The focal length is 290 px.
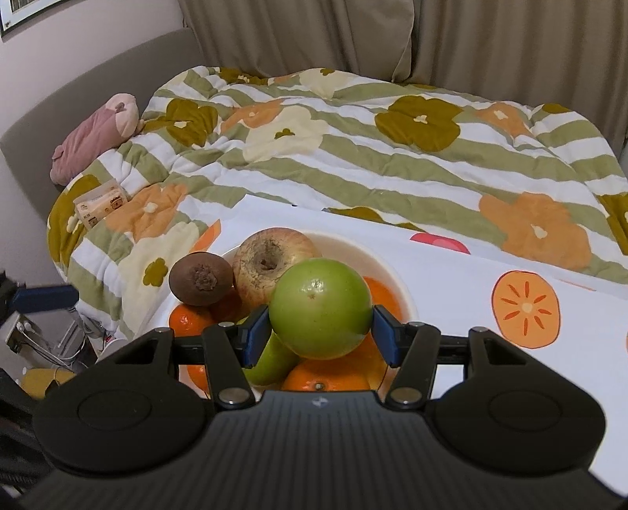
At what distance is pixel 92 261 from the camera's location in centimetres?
57.7

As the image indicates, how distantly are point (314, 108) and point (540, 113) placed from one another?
830mm

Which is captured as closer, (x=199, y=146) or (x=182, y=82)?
(x=199, y=146)

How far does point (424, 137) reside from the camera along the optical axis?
2.380 ft

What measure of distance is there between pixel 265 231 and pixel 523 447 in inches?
8.35

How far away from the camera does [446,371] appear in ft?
0.639

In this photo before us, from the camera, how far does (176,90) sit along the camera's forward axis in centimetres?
98.0

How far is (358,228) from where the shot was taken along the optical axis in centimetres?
31.9

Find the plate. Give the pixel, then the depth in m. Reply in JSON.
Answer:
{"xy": [396, 274], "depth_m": 0.228}

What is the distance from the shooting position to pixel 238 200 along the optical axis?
67.0 cm

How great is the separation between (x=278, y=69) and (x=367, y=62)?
0.514 m

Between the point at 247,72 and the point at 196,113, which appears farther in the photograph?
the point at 247,72

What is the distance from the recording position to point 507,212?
1.729 feet

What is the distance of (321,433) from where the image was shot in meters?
0.046

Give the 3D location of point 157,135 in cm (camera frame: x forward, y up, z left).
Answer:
(81.7, 35.3, 53.0)

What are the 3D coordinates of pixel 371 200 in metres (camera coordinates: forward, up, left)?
(0.625, 0.092, -0.115)

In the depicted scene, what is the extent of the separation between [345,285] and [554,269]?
297 mm

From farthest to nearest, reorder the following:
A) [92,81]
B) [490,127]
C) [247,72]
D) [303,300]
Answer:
[247,72]
[92,81]
[490,127]
[303,300]
